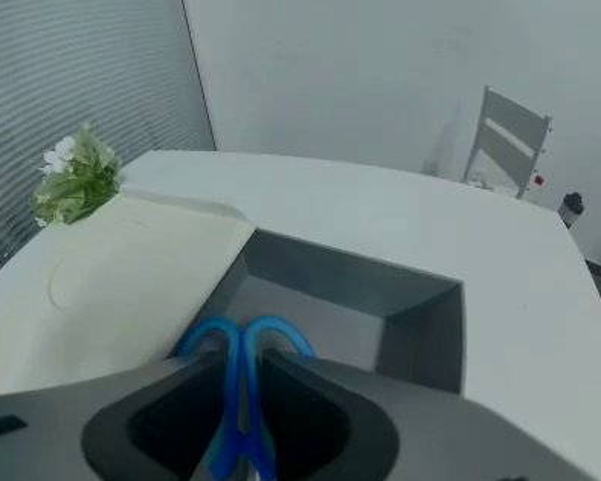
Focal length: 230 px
Estimate the distance that separates the point at <92, 209> and the point at <148, 110>. Give it in inches. Use a full sentence.
As the crow flies, the point at <92, 209> to the point at <148, 110> is 26.6 inches.

Could you work out the distance between the point at <144, 129> and the point at <415, 87> (inches)? Use a full sentence.
Taking depth into account, the point at <144, 129> and the point at <415, 87> are 44.3 inches apart.

how far away is the open dark grey container at <427, 316> from the camera in this shot
Give it in inches. Use a full sentence. Answer unknown if you can't see it.
In this image, the depth of the open dark grey container at <427, 316> is roughly 5.6 inches.

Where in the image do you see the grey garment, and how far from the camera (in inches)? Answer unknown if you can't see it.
unknown

